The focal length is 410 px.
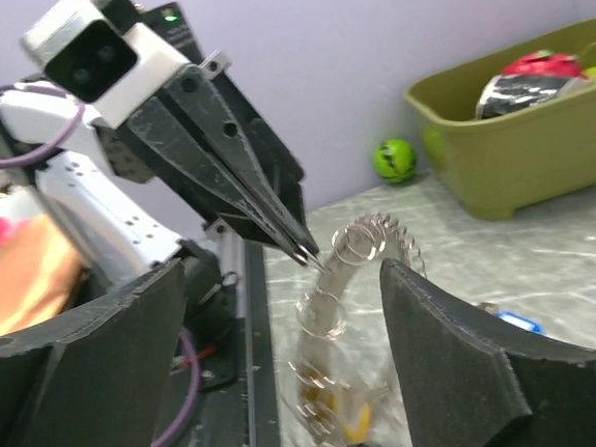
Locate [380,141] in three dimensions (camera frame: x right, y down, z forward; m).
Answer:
(0.164, -0.162, 0.802)

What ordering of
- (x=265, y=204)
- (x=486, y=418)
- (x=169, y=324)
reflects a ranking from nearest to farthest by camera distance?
(x=486, y=418) < (x=169, y=324) < (x=265, y=204)

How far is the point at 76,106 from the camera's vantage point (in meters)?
0.400

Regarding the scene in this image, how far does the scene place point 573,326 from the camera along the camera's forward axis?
0.424 meters

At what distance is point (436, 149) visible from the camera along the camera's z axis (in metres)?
0.648

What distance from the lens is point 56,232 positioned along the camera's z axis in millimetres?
918

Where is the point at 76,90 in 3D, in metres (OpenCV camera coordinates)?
(-0.114, -0.068, 0.206)

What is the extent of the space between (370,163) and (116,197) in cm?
49.1

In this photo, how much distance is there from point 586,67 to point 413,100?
13.22 inches

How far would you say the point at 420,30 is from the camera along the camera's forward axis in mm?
717

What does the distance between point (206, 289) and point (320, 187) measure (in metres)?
0.380

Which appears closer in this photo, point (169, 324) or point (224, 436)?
point (169, 324)

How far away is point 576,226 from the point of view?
53.8cm

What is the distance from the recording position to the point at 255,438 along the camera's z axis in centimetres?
44.5

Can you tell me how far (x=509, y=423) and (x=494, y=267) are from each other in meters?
0.521

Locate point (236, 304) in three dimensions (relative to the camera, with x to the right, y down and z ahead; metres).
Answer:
(-0.097, 0.128, 0.648)

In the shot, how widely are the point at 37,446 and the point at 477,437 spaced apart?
7.5cm

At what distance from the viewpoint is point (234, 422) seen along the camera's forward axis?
46.8cm

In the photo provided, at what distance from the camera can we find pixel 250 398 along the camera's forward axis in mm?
491

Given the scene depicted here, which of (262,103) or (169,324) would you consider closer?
(169,324)

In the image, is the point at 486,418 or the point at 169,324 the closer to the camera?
the point at 486,418

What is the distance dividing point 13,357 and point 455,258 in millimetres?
571

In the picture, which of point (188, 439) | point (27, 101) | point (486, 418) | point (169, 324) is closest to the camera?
point (486, 418)
